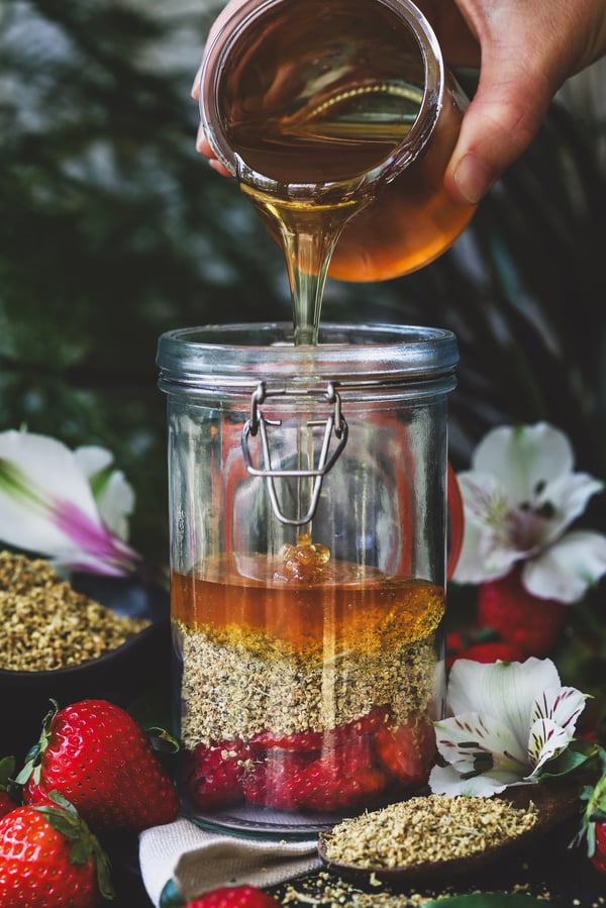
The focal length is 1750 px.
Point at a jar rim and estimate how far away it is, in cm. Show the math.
Position in the image: (304, 362)
Edge pixels: (159, 356), (456, 352)
Size in pixels = √((456 − 159)² + (356 − 352)²) = 297 px
Real size ≈ 9.8 cm
Depth = focal length × real size / size in pixels = 1750 × 9.8 / 297 = 57.7 cm
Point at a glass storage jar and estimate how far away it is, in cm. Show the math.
Position in the image: (307, 567)
Edge pixels: (299, 833), (327, 324)
Size in pixels = √((327 − 299)² + (833 − 324)²) = 510 px
Real size ≈ 16.9 cm
Depth = focal length × real size / size in pixels = 1750 × 16.9 / 510 = 58.0 cm
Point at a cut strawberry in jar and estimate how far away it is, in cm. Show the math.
Position in the image: (407, 751)
Edge pixels: (394, 727), (424, 782)
Size in pixels = √((424 − 394)² + (782 − 727)²) = 63 px
Real size ≈ 2.1 cm
Depth = focal length × real size / size in pixels = 1750 × 2.1 / 63 = 58.3 cm
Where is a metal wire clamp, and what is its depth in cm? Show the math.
Position in the image: (323, 455)
Edge pixels: (289, 524), (298, 390)
Size in pixels = √((298 − 289)² + (524 − 390)²) = 134 px
Real size ≈ 4.3 cm
Depth = focal length × real size / size in pixels = 1750 × 4.3 / 134 = 56.2 cm
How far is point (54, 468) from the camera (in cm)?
70.0
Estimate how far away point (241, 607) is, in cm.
57.2
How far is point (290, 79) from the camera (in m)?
0.651
